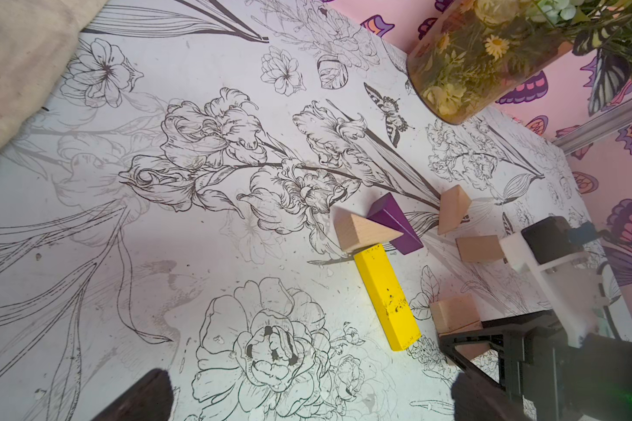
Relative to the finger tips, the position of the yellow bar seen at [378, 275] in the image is higher.
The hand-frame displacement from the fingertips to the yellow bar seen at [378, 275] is 6 cm to the right, 8 cm down and 16 cm forward.
